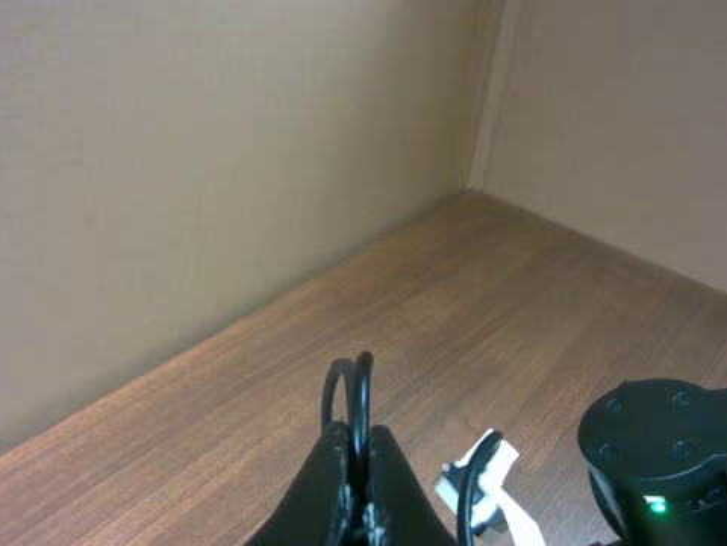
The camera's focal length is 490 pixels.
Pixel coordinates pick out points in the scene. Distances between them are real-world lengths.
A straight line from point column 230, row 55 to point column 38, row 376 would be 38 centimetres long.
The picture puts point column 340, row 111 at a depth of 64 centimetres.
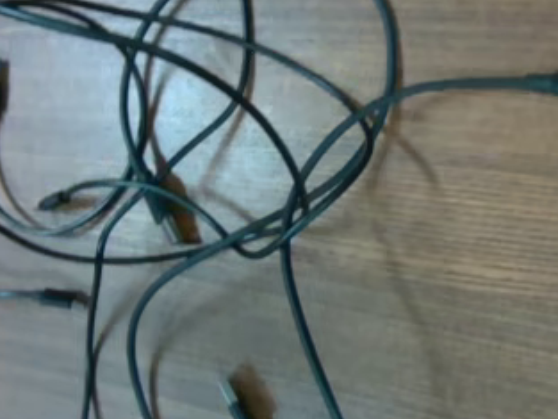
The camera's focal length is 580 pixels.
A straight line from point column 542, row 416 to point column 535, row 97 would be 13 centimetres long.
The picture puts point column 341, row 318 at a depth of 26 centimetres.
